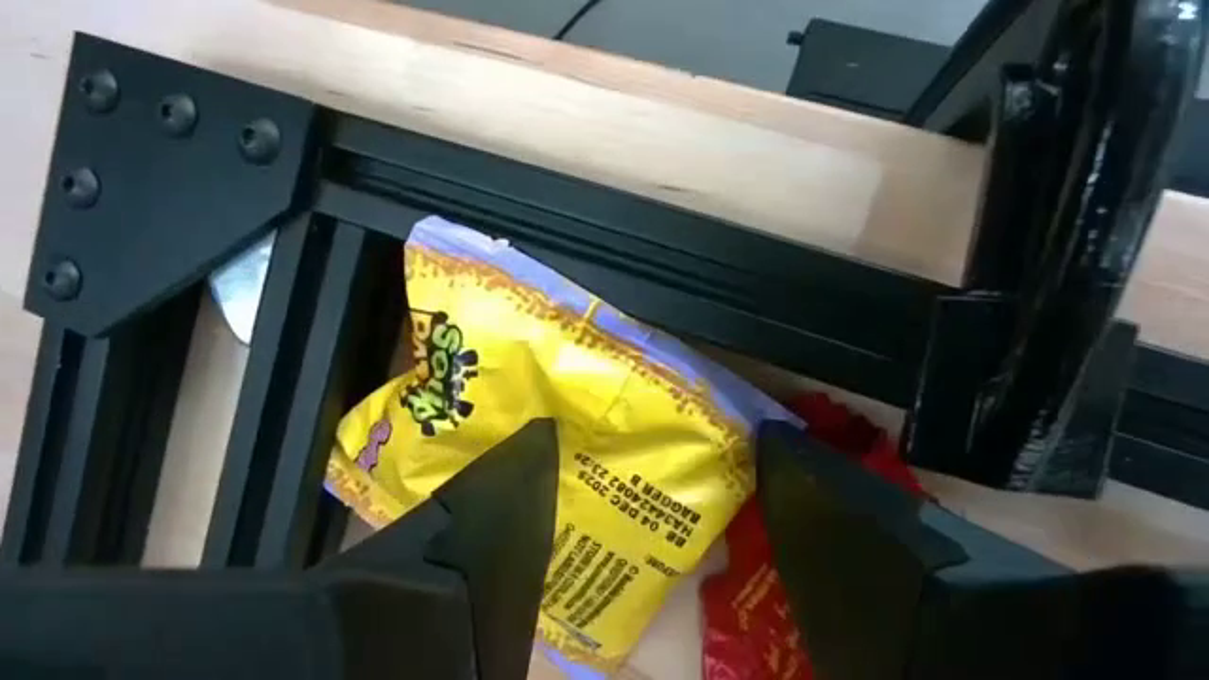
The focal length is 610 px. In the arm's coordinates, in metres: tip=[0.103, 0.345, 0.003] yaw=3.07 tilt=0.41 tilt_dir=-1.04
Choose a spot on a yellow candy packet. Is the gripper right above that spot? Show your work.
Yellow candy packet: pixel (597, 414)
Going straight down, the gripper lands at: (664, 451)
Error right in the image ≈ -0.011 m
Error up in the image ≈ 0.007 m
Image right, in the arm's axes = (cos(yaw), sin(yaw)) = (cos(3.07), sin(3.07)) = (-0.997, 0.072)
Image up, in the arm's axes = (-sin(yaw), cos(yaw)) = (-0.072, -0.997)
Move = error right × image right + error up × image up = -0.011 × (-0.997, 0.072) + 0.007 × (-0.072, -0.997) = (0.010, -0.008) m
Target = tip + move = (0.103, 0.345) + (0.010, -0.008) = (0.113, 0.337) m
Length of the move = √(0.010² + (-0.008)²) = 0.013 m
Lined up (within 0.02 m)? 0.013 < 0.02, so yes
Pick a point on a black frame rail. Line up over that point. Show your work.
Black frame rail: pixel (624, 225)
Going straight down, the gripper lands at: (664, 451)
Error right in the image ≈ -0.005 m
Error up in the image ≈ 0.039 m
Image right, in the arm's axes = (cos(yaw), sin(yaw)) = (cos(3.07), sin(3.07)) = (-0.997, 0.072)
Image up, in the arm's axes = (-sin(yaw), cos(yaw)) = (-0.072, -0.997)
Move = error right × image right + error up × image up = -0.005 × (-0.997, 0.072) + 0.039 × (-0.072, -0.997) = (0.002, -0.039) m
Target = tip + move = (0.103, 0.345) + (0.002, -0.039) = (0.105, 0.306) m
Length of the move = √(0.002² + (-0.039)²) = 0.039 m
Lined up already (within 0.02 m)? 0.039 ≥ 0.02, so no
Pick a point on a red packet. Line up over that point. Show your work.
Red packet: pixel (758, 586)
Going straight down, the gripper lands at: (664, 451)
Error right in the image ≈ 0.017 m
Error up in the image ≈ -0.024 m
Image right, in the arm's axes = (cos(yaw), sin(yaw)) = (cos(3.07), sin(3.07)) = (-0.997, 0.072)
Image up, in the arm's axes = (-sin(yaw), cos(yaw)) = (-0.072, -0.997)
Move = error right × image right + error up × image up = 0.017 × (-0.997, 0.072) + (-0.024) × (-0.072, -0.997) = (-0.015, 0.025) m
Target = tip + move = (0.103, 0.345) + (-0.015, 0.025) = (0.088, 0.370) m
Length of the move = √((-0.015)² + 0.025²) = 0.029 m
Lined up already (within 0.02 m)? 0.029 ≥ 0.02, so no
